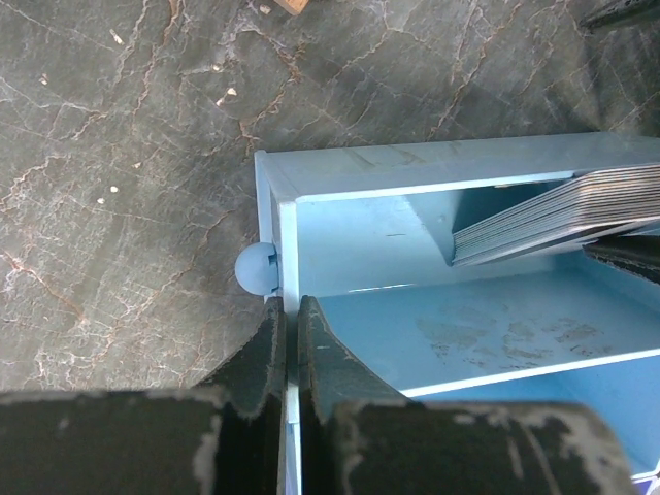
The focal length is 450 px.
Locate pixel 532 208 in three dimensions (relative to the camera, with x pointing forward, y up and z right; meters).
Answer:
(0.158, 0.013, 0.069)

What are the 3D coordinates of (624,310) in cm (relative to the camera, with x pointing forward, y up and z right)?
(19.4, -2.7, 12.3)

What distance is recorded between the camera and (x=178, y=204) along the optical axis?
18.2cm

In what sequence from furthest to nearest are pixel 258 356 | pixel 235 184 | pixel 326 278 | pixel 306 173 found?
pixel 326 278
pixel 235 184
pixel 306 173
pixel 258 356

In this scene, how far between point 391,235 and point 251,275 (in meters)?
0.074

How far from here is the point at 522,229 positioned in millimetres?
166

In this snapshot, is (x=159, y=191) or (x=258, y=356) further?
(x=159, y=191)

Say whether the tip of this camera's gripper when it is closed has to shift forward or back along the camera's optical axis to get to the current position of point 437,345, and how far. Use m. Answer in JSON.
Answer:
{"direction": "forward", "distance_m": 0.026}

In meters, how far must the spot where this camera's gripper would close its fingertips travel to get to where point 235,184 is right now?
0.064

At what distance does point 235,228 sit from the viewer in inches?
7.56

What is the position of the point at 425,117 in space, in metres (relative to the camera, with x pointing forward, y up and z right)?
(0.193, 0.055, 0.040)

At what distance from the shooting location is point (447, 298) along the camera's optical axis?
0.667ft

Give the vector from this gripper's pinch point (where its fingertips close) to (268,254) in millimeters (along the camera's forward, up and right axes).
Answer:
(5, 17, -9)

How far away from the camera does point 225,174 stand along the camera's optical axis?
0.595ft

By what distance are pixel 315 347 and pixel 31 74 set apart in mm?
142

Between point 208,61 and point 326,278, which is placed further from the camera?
point 326,278

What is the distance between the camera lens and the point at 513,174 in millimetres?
137

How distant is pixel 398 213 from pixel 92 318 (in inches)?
5.69

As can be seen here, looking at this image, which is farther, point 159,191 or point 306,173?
point 159,191

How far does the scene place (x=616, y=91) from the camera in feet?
0.689

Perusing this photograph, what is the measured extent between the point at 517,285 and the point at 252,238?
0.408 ft

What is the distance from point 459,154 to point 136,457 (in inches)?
6.38

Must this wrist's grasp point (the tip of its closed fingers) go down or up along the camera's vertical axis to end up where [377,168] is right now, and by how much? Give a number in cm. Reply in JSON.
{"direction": "up", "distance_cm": 4.5}

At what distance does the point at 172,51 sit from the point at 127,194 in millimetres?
58

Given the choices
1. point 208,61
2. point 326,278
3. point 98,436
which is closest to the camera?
point 98,436

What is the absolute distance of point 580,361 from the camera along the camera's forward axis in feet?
0.550

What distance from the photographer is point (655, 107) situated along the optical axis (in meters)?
0.219
